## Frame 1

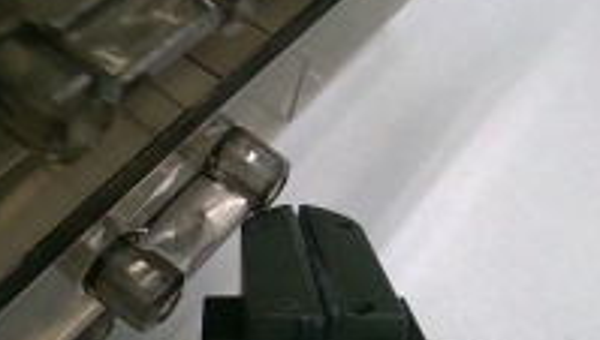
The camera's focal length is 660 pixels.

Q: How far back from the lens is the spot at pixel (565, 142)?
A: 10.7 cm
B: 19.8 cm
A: B
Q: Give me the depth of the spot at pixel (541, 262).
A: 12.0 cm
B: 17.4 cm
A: B
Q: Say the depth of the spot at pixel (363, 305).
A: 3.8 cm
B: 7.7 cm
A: B
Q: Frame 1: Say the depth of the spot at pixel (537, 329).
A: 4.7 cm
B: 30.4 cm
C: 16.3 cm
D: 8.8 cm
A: C
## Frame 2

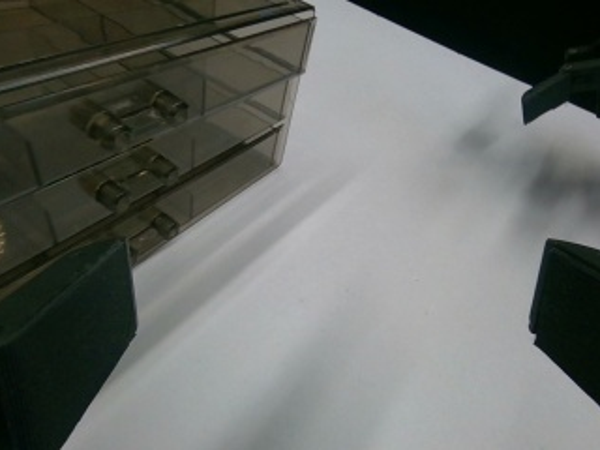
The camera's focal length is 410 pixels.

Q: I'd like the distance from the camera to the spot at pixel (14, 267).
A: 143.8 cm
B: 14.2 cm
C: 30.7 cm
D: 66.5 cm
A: B
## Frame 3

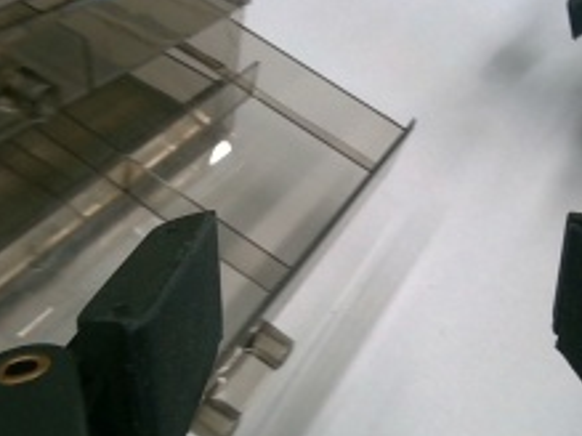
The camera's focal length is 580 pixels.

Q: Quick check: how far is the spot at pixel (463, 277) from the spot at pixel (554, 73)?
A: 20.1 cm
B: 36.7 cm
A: A
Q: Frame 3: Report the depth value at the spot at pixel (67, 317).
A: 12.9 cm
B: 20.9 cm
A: B
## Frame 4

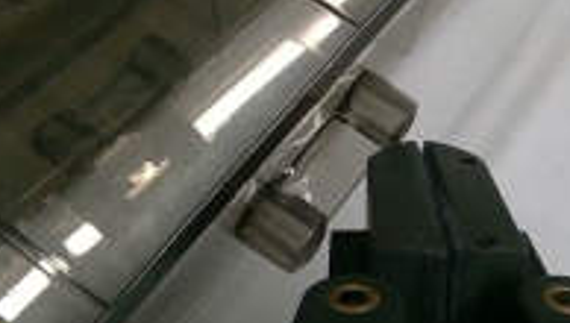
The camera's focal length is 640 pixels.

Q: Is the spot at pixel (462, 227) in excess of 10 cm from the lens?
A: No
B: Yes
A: A
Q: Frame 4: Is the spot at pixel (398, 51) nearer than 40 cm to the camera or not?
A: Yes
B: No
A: A
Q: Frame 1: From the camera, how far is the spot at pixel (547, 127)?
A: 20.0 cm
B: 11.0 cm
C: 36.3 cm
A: A
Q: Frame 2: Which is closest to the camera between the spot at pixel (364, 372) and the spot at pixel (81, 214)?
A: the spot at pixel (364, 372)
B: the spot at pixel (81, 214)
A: B
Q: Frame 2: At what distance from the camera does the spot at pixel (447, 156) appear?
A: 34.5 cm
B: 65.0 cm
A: A
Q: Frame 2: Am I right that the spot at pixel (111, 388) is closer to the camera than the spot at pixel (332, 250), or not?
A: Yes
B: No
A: A
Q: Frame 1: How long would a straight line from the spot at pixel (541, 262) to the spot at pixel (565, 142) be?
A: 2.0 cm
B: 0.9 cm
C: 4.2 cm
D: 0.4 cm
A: C
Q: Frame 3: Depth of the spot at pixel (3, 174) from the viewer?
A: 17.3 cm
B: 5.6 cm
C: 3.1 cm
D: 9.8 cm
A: A
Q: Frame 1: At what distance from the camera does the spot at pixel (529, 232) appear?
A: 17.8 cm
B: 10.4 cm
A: A
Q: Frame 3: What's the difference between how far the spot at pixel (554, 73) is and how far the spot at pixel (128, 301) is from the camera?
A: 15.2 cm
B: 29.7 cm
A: B
